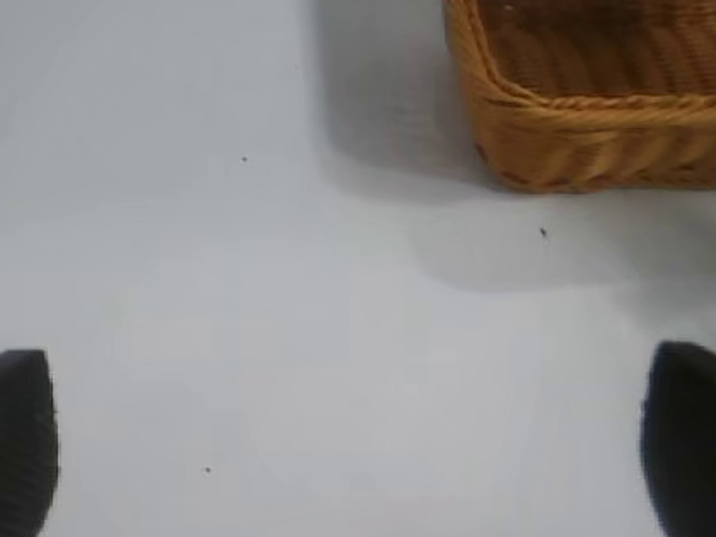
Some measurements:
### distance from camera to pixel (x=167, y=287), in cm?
43.0 cm

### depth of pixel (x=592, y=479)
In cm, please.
38.7 cm

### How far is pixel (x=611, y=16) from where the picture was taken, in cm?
56.5 cm

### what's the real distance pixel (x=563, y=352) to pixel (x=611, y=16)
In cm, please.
25.6 cm

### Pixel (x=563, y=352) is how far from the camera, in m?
0.424 m

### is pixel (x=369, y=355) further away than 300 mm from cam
yes

